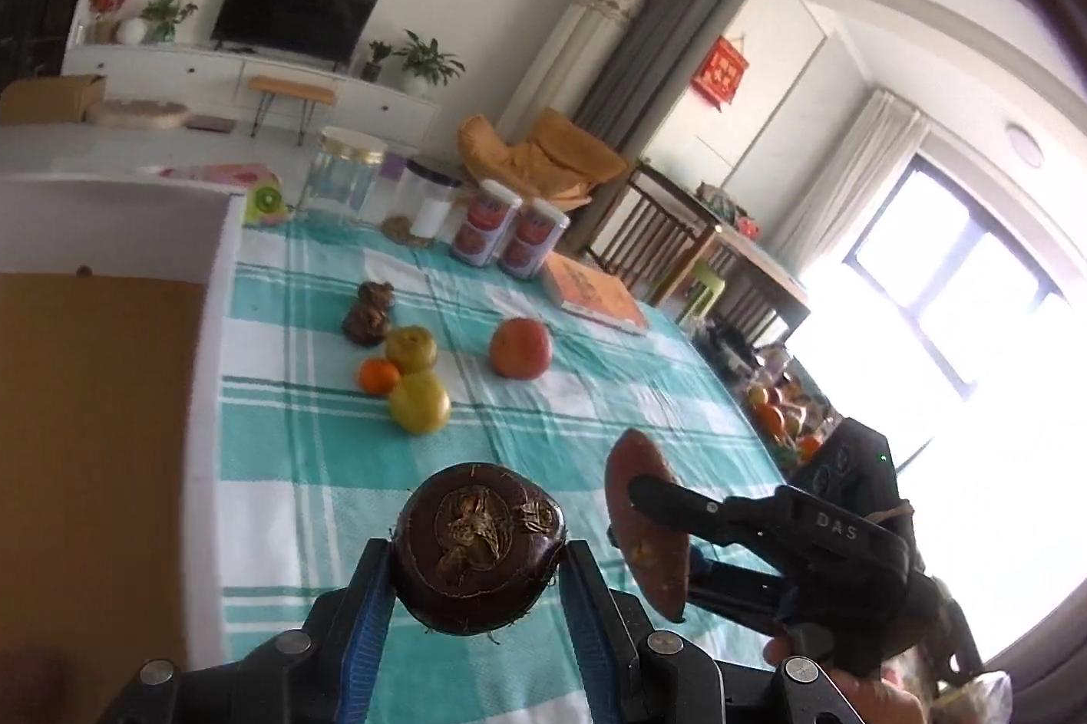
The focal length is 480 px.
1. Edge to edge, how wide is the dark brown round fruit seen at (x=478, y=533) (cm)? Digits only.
3.9
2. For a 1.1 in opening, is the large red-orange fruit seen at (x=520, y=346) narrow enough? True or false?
false
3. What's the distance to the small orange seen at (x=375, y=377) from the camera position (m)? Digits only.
0.396
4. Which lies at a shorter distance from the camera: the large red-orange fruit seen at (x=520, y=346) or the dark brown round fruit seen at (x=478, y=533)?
dark brown round fruit
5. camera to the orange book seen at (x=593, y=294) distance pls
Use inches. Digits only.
29.7
